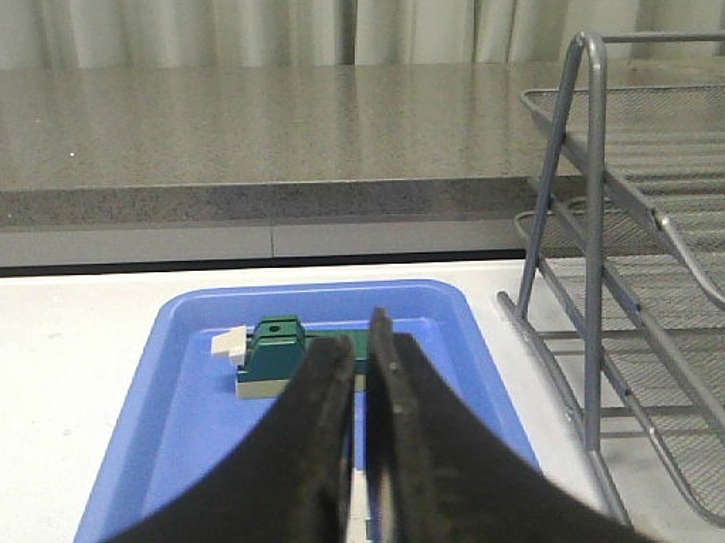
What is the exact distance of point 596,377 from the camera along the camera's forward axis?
45.6 cm

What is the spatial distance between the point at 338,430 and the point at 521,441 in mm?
383

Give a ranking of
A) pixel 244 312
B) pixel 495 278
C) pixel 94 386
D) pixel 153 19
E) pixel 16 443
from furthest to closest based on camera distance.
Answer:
pixel 153 19, pixel 495 278, pixel 244 312, pixel 94 386, pixel 16 443

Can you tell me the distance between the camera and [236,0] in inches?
47.05

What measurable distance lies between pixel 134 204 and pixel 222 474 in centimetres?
65.8

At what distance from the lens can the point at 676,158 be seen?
0.55m

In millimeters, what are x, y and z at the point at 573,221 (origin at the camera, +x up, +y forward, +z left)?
(35, 490, -149)

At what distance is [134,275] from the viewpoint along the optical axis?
0.71 m

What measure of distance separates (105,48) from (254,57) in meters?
0.27

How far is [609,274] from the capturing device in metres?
0.42

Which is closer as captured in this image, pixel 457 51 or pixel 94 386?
pixel 94 386

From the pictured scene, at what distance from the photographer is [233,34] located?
4.019ft

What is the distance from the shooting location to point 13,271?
722 millimetres

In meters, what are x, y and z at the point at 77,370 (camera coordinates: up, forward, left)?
(-0.079, 0.570, 0.229)

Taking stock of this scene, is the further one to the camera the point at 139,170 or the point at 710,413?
the point at 139,170

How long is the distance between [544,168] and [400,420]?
46.1cm

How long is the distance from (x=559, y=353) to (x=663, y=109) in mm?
243

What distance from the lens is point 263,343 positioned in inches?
20.05

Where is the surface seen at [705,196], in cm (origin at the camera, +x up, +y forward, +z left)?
(5.3, 49.3, -24.2)

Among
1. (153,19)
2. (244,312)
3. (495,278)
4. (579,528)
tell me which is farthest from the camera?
(153,19)

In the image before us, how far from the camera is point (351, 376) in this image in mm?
104

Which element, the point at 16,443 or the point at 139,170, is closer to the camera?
the point at 16,443

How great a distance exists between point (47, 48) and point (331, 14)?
1.678 ft
